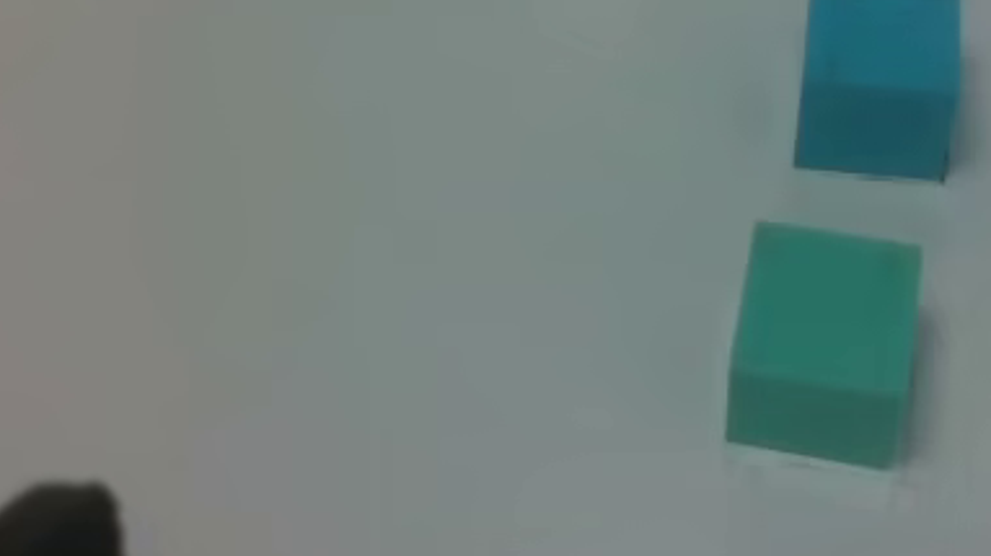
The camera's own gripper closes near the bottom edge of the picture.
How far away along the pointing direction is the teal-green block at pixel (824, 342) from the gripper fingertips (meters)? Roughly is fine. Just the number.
0.21
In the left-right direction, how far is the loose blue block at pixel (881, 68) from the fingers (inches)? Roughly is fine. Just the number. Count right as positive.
+3
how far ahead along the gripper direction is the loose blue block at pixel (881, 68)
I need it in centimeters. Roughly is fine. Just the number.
28
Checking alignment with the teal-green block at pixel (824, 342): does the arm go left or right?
right
